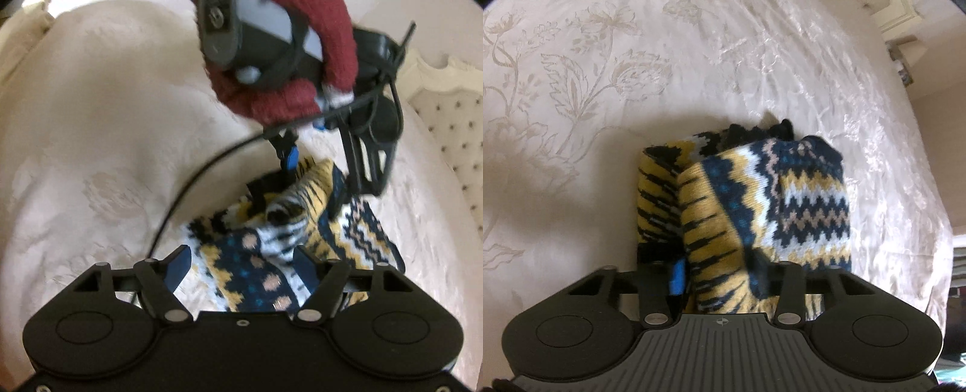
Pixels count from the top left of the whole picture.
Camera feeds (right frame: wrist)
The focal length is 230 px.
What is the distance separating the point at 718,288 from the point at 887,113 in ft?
2.366

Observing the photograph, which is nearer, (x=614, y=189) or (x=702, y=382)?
(x=702, y=382)

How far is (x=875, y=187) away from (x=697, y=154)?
0.355m

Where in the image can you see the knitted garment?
[754,196]

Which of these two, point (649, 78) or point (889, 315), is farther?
point (649, 78)

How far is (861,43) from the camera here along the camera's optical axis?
56.6cm

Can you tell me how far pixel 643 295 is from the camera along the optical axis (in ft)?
0.238

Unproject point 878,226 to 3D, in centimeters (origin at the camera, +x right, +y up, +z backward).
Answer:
(29.0, -4.7, -33.6)

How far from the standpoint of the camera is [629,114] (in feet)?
0.484

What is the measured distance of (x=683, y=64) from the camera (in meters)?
0.176

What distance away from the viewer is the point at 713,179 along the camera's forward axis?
0.130 metres

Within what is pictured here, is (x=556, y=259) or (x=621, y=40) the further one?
(x=621, y=40)

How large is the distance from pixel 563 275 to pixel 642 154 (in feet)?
0.324

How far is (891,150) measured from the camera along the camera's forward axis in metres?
0.446

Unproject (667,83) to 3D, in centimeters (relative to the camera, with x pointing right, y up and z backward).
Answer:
(-4.5, 9.9, -16.6)

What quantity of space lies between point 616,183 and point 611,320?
0.338 feet

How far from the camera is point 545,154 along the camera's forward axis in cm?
11.2

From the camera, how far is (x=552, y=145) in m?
0.115
